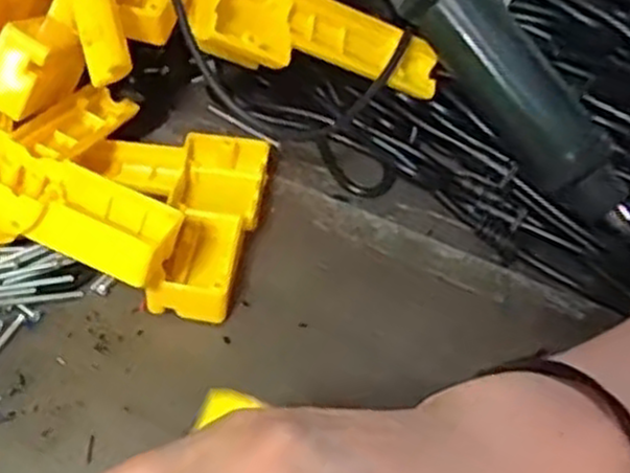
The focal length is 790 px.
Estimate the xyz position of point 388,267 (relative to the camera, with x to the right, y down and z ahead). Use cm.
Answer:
(3.7, 1.9, 45.9)

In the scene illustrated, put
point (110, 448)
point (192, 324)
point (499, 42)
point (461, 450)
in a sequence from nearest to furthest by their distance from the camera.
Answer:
point (461, 450) → point (110, 448) → point (192, 324) → point (499, 42)

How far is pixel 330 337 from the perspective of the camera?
1.378 feet

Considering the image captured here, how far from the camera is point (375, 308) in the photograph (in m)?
0.440

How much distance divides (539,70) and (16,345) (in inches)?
12.35

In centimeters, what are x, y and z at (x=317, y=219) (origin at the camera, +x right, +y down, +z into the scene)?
(-0.2, -0.9, 47.4)

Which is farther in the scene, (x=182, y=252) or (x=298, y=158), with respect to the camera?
(x=298, y=158)

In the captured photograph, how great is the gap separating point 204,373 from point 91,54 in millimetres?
178

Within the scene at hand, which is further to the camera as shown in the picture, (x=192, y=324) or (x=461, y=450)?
(x=192, y=324)

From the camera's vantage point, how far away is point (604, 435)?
23.2cm

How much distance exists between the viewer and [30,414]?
0.355m

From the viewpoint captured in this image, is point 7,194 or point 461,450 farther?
point 7,194

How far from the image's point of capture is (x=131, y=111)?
0.473 metres

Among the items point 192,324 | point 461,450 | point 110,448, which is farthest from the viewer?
point 192,324

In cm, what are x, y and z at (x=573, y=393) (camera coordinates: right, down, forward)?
(7.0, 4.5, 24.0)

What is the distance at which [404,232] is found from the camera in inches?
18.64

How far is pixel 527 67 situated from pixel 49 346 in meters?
0.293

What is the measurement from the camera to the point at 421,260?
0.464 metres

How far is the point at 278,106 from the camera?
0.517 m

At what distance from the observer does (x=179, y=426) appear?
0.360 metres

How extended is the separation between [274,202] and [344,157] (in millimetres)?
60

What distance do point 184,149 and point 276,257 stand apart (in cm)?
8.3

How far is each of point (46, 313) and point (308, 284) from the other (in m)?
0.143
